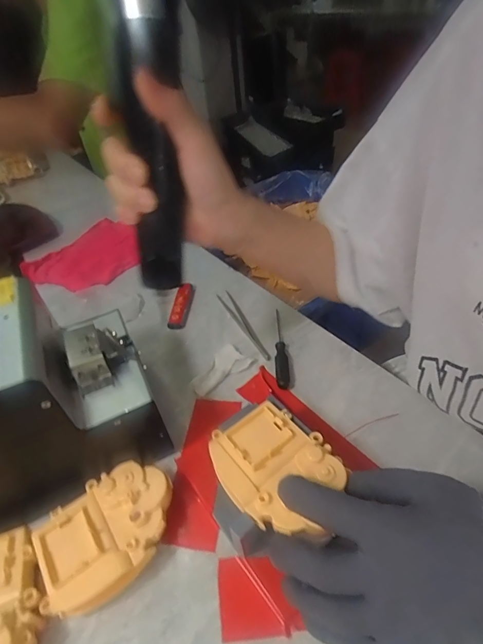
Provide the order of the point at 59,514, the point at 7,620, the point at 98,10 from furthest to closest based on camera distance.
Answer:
the point at 98,10, the point at 59,514, the point at 7,620

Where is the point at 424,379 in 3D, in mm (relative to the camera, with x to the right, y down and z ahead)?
(164, 52, 330)

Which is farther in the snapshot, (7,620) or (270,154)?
(270,154)

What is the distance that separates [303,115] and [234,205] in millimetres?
2264

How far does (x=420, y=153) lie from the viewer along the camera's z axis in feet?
0.842

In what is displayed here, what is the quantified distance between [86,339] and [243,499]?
0.574 ft

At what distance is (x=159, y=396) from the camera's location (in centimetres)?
37.6

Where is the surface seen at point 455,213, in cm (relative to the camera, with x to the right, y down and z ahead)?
(14.5, -7.4, 24.9)

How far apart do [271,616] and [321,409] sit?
0.165 metres

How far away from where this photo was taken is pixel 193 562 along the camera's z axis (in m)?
0.269

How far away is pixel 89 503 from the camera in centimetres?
27.7

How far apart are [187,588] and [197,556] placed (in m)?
0.020

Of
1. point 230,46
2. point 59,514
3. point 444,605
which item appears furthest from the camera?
point 230,46

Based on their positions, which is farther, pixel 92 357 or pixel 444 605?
pixel 92 357

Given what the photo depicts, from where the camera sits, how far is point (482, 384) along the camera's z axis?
268 millimetres

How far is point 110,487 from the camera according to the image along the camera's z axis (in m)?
0.276

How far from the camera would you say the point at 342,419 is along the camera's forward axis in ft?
1.114

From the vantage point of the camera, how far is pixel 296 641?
0.235 metres

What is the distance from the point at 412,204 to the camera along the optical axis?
0.278 meters

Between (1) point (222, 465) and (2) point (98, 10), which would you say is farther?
(2) point (98, 10)

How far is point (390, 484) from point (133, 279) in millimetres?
418

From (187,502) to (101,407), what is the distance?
0.343 feet

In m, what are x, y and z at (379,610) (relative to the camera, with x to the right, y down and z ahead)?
(0.069, 0.144, 0.184)
